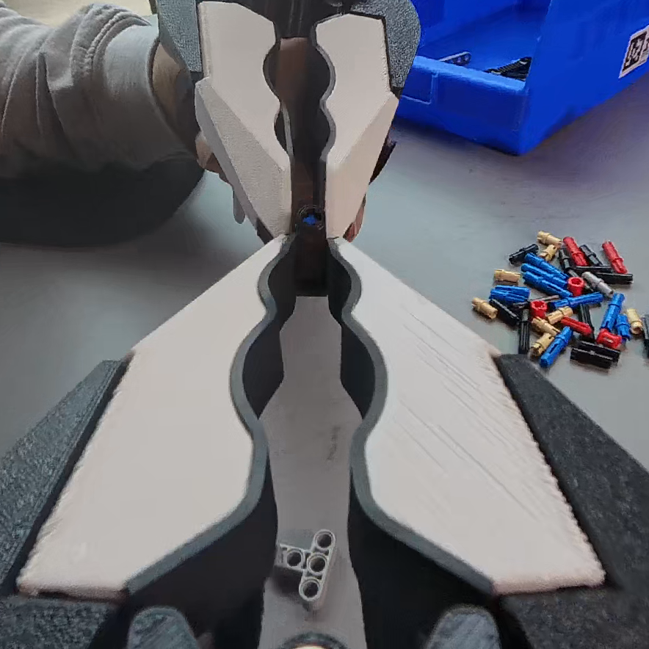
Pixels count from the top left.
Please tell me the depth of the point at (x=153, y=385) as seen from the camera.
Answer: roughly 90 mm
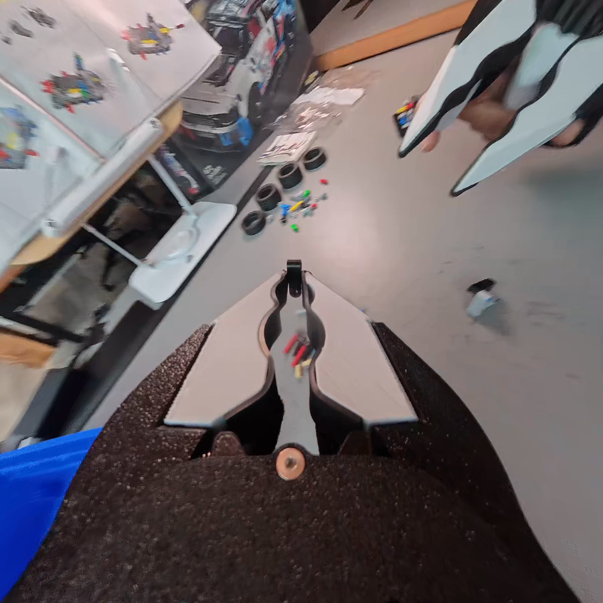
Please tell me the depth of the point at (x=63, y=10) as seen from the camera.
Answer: roughly 306 mm
